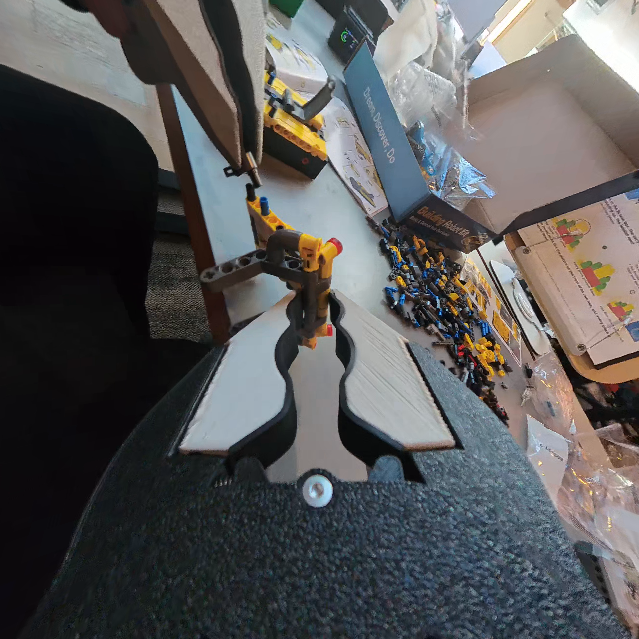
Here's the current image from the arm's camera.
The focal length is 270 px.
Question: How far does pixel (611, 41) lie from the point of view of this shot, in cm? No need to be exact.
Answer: 424 cm

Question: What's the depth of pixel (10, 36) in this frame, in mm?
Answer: 839 mm

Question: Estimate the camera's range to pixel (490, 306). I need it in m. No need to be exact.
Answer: 0.49 m

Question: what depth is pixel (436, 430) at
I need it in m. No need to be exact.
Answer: 0.07 m

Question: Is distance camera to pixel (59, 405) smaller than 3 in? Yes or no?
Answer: no

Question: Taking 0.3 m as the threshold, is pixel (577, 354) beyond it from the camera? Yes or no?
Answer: yes

